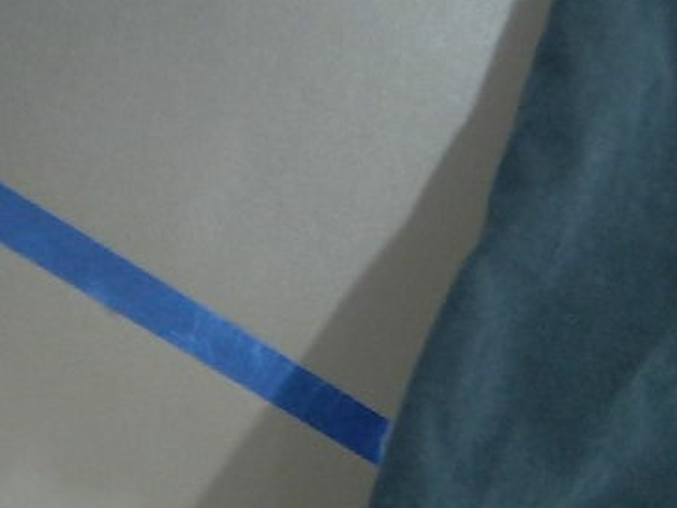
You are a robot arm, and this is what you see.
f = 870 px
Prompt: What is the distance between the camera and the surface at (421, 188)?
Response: 19.3 centimetres

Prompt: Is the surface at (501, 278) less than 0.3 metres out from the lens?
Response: yes

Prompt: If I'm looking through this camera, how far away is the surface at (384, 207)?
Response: 19.0 centimetres

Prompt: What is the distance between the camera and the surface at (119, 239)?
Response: 17.0 centimetres

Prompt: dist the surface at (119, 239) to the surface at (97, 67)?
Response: 3.4 centimetres

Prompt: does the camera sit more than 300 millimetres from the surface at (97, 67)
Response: no

